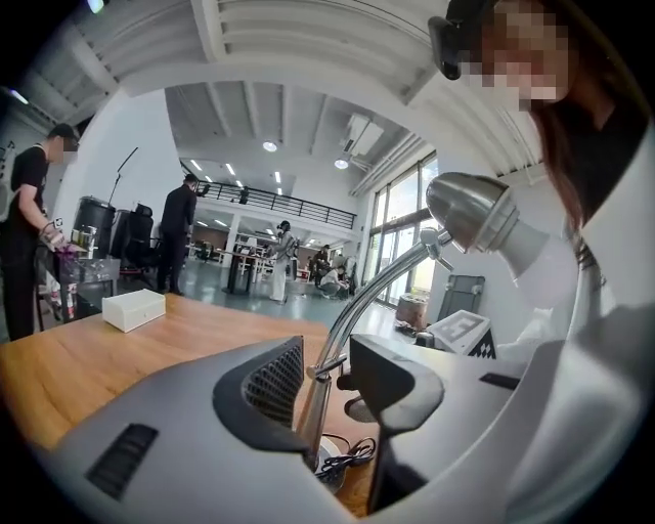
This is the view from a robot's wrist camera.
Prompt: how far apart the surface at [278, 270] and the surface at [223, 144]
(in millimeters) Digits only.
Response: 6394

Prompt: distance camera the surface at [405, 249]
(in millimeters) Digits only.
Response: 3891

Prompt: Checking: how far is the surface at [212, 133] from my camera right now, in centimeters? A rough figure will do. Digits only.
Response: 445

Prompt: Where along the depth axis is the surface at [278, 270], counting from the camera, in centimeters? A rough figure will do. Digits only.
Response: 280

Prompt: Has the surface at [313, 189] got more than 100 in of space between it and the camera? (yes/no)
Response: yes

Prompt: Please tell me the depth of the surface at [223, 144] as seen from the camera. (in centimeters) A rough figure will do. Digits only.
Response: 484

